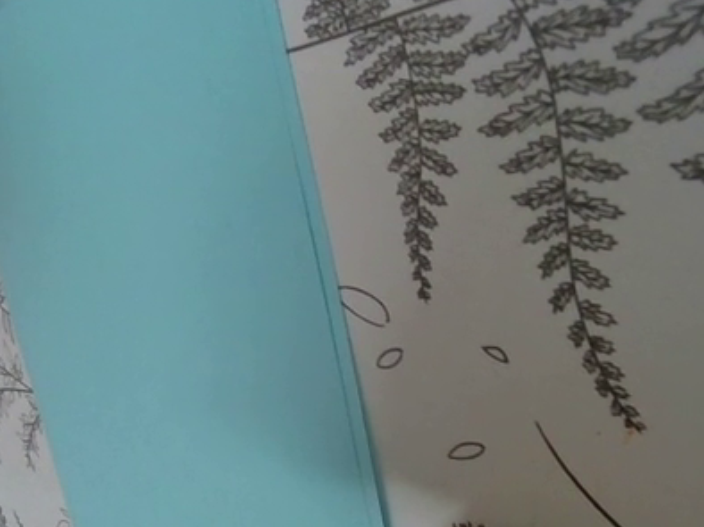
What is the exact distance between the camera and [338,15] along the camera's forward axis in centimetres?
8.7

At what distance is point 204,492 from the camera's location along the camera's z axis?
5.13 inches

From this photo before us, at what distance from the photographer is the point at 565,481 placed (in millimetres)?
81

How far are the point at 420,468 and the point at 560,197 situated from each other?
0.139 ft

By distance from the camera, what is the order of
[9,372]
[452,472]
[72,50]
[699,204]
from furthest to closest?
[9,372]
[72,50]
[452,472]
[699,204]

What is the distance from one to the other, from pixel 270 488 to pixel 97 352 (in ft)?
0.17

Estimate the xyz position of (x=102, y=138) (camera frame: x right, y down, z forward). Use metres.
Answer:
(-0.044, -0.022, 0.123)

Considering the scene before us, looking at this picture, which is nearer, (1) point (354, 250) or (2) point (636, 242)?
(2) point (636, 242)

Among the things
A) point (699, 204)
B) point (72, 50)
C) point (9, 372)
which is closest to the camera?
point (699, 204)

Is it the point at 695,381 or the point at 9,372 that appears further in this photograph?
the point at 9,372

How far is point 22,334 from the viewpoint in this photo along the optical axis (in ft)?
0.53

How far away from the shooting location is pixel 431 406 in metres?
0.09

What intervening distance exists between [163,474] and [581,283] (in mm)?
98

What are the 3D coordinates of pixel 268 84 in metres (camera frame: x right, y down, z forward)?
(-0.011, -0.024, 0.096)

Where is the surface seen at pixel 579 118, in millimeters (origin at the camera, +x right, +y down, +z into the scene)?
(22, -14, 72)

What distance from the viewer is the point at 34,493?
0.18 m

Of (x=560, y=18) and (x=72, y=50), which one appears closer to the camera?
(x=560, y=18)

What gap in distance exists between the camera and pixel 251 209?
10.4cm

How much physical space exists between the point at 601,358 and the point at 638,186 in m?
0.02

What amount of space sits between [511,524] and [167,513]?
8.2 cm

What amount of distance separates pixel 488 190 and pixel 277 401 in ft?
0.17

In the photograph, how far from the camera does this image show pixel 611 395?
0.08m

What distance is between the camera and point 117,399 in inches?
5.60
